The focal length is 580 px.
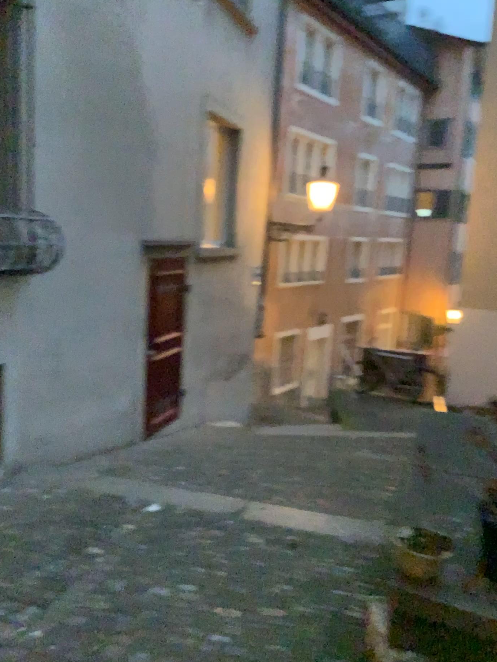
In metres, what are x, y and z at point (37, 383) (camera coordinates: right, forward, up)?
(-1.59, 4.37, -0.39)

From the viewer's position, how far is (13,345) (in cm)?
418

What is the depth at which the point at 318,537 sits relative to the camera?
3476 millimetres

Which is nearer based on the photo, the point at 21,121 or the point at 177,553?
the point at 177,553

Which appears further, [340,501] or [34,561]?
[340,501]

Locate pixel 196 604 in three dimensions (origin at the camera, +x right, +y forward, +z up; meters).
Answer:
(-0.22, 2.50, -1.18)

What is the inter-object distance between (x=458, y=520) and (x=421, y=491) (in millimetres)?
436

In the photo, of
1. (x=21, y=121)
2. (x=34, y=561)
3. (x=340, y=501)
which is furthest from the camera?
(x=340, y=501)

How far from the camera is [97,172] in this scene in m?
4.46

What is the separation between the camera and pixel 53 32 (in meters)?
3.87

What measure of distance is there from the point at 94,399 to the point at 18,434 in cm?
71

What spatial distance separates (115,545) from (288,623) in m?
1.10

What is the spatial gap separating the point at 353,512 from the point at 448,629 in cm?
222

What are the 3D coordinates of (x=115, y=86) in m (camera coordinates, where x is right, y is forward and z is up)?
(-1.03, 4.49, 1.91)

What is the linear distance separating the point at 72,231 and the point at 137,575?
262 centimetres

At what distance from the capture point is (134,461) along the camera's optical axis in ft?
15.8

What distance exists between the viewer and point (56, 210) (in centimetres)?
419

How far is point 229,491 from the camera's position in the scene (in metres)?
4.45

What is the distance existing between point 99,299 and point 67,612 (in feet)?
9.35

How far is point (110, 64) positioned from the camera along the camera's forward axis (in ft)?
14.4

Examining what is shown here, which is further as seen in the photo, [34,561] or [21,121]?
[21,121]

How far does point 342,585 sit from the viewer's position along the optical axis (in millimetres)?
2793

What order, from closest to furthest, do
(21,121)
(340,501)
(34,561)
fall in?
(34,561)
(21,121)
(340,501)
